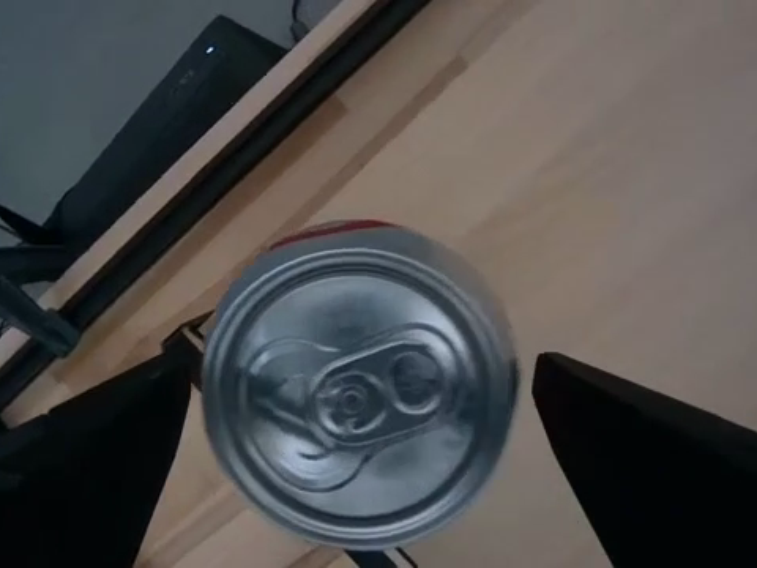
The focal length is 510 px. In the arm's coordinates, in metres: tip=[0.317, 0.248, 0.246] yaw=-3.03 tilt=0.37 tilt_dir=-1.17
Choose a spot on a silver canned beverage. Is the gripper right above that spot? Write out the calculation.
Silver canned beverage: at (360, 377)
Where the gripper would land: (367, 378)
Offset right in the picture ~ -0.001 m
Offset up in the picture ~ 0.004 m
Picture right, in the arm's axes = (cos(yaw), sin(yaw)) = (cos(-3.03), sin(-3.03)) = (-0.994, -0.111)
Picture up, in the arm's axes = (-sin(yaw), cos(yaw)) = (0.111, -0.994)
Move = offset right * picture right + offset up * picture up = -0.001 * (-0.994, -0.111) + 0.004 * (0.111, -0.994) = (0.001, -0.004) m
New position = tip + move = (0.317, 0.248) + (0.001, -0.004) = (0.318, 0.244) m
Distance to move = sqrt(0.001**2 + (-0.004)**2) = 0.004 m
Lined up (within 0.02 m)? 0.004 < 0.02, so yes
